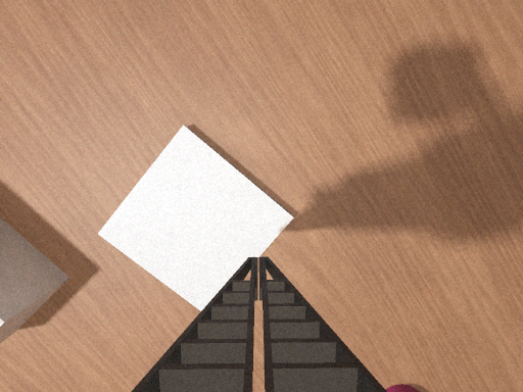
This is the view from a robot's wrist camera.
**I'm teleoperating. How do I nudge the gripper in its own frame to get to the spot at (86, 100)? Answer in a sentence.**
You'd move 0.099 m left, 0.081 m up and 0.042 m forward.

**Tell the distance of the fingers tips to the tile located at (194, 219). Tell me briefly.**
Something like 0.052 m.

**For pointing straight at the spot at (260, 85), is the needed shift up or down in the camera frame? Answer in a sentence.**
It's up.

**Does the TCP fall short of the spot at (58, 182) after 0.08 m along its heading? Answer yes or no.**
no

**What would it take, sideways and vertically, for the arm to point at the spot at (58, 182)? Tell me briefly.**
Roughly 0.120 m left and 0.033 m up.

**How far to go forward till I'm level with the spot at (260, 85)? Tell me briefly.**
0.043 m from the fingertips.

